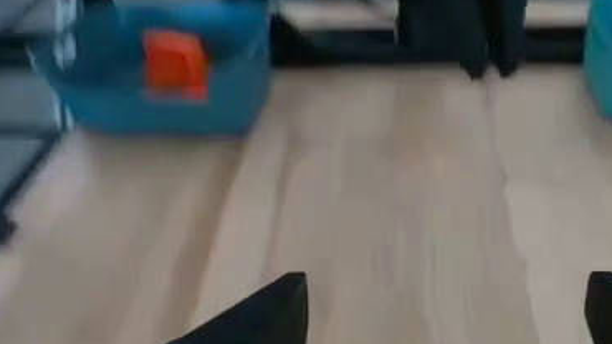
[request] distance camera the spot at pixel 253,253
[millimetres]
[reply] 404 millimetres.
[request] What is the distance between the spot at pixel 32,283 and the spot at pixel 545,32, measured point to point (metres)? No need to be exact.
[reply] 0.56 metres.
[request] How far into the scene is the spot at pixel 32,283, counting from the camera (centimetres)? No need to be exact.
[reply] 41 centimetres.
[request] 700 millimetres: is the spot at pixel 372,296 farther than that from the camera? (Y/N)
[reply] N.
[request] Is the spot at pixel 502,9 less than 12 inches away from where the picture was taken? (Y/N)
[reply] Y.
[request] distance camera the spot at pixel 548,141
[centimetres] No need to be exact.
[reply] 47 centimetres.
